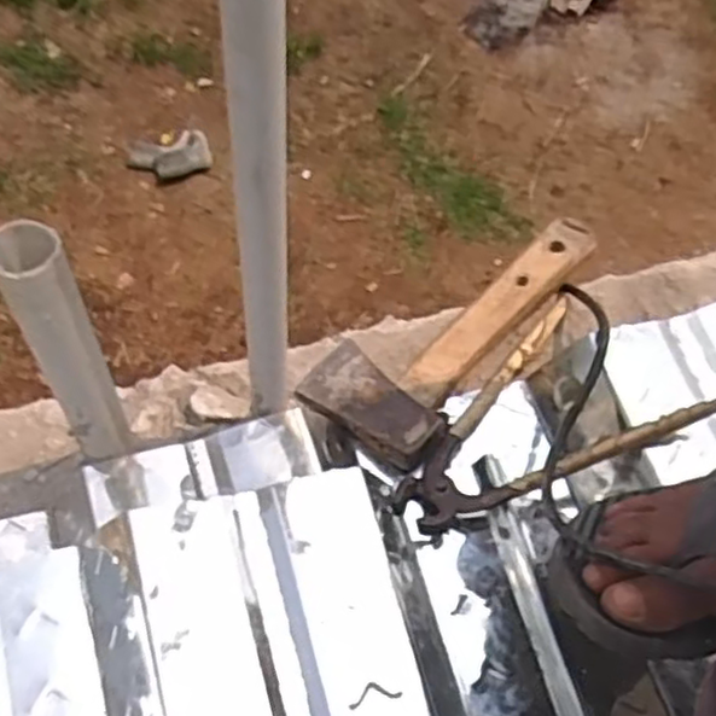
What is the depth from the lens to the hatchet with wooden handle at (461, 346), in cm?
60.9
